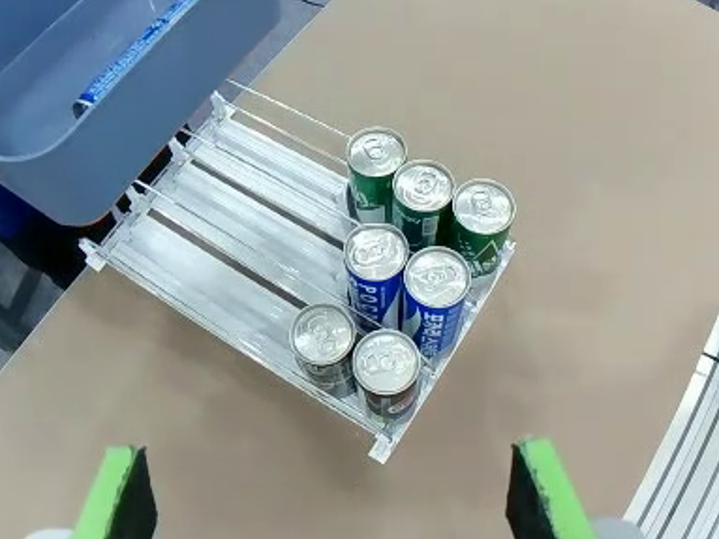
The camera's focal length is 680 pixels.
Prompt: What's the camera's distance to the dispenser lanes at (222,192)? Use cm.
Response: 71.7 centimetres

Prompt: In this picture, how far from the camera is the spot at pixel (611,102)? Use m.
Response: 0.752 metres

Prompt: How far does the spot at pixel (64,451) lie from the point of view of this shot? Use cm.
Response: 61.2 centimetres

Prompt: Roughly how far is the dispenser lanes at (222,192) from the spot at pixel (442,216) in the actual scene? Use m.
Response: 0.271 metres

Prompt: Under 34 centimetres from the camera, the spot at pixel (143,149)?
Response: no

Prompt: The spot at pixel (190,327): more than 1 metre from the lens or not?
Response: no

